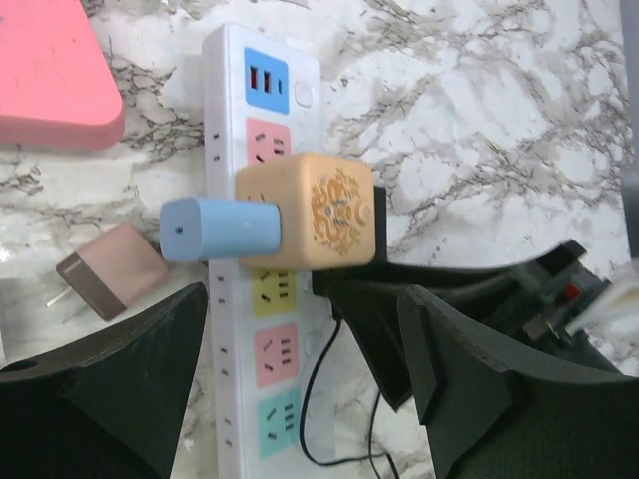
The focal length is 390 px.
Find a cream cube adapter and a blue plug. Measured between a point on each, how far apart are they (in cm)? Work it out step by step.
Cream cube adapter: at (315, 213), depth ≈ 18.1 cm
Blue plug: at (220, 230), depth ≈ 16.6 cm
Difference in the image plane ≈ 4.1 cm
Depth difference = 18.1 - 16.6 = 1.5 cm
Straight-line distance = √(difference in the image plane² + depth difference²) = √(4.1² + 1.5²) = 4.4 cm
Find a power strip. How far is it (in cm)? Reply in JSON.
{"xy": [261, 139], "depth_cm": 21.5}
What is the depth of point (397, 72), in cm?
34.3
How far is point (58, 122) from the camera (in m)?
0.183
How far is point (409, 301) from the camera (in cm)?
14.3
